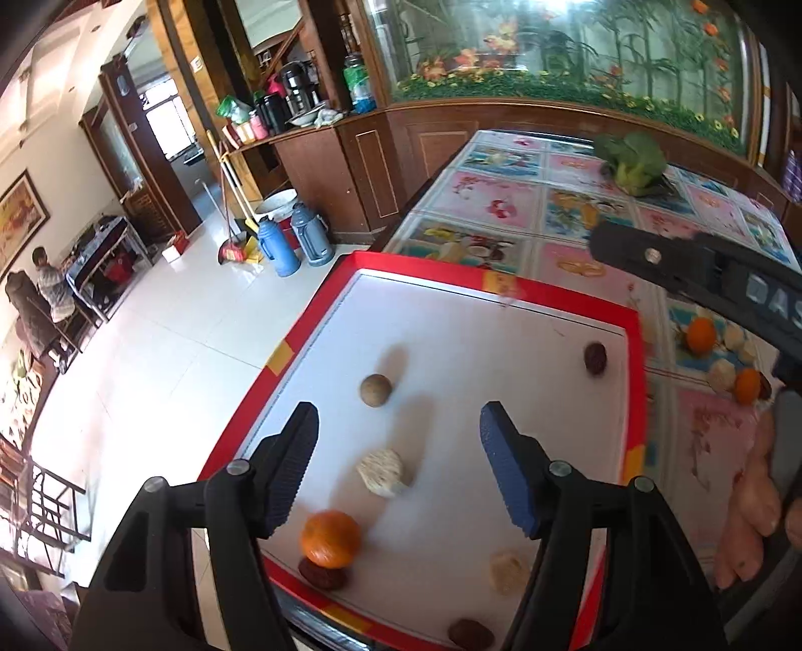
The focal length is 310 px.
Q: Let me know whether the round brown fruit at (x=375, y=391) exceeds 5 cm in width.
A: No.
Q: The round brown fruit at (x=375, y=391) is how far from the camera? I need it in cm. Roughly is fine.
A: 19 cm.
Q: For this photo, is the white tray or the dark fruit at (x=595, y=357) closer to the camera?
A: The dark fruit.
Q: Give me the range from the camera to the pale chunk. I need it in cm. Roughly is fine.
A: 15 cm.
Q: In three-dimensional space, how far apart are the round brown fruit at (x=375, y=391) and the dark fruit at (x=595, y=357)? I need it in cm. Roughly is fine.
A: 16 cm.
